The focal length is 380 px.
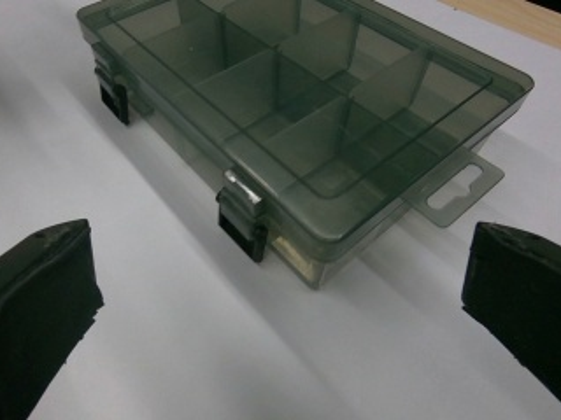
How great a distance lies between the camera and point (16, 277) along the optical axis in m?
0.06

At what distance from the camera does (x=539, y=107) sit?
9.45 inches

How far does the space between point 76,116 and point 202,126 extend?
114 mm

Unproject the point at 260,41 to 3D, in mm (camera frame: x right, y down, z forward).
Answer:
(-11, -89, 199)

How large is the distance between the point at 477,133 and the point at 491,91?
0.03 m

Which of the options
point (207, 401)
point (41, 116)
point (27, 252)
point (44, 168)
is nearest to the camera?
point (27, 252)

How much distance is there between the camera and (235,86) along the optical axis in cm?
18.9

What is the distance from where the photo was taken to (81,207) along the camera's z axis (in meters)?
0.18

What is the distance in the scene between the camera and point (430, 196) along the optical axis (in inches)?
6.10

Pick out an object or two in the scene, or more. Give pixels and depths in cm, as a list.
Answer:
- latch [242, 217]: 15.0 cm
- box [297, 97]: 20.2 cm

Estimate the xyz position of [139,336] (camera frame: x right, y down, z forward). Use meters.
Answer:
(-0.057, 0.051, 0.149)

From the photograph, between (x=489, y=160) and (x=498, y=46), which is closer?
(x=489, y=160)

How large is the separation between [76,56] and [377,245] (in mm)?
237

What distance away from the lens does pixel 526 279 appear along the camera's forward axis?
7.9 centimetres

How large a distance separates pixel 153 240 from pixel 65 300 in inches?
4.20

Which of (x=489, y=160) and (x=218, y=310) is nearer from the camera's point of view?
(x=218, y=310)

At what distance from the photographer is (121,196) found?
0.19 meters

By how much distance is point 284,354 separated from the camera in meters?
0.15
